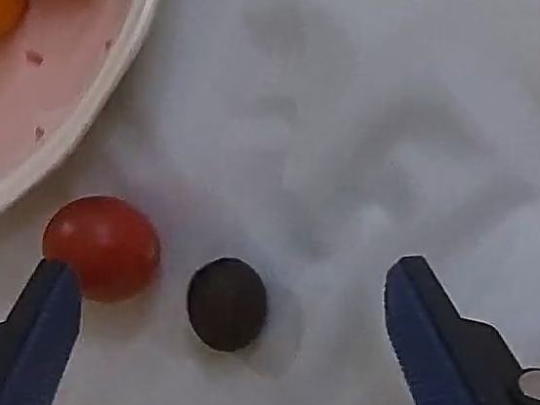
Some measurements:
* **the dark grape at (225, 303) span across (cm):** 2.1
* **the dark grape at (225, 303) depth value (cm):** 14.6
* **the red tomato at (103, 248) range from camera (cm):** 15.4
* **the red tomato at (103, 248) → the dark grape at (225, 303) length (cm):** 3.5
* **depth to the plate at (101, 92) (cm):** 15.5
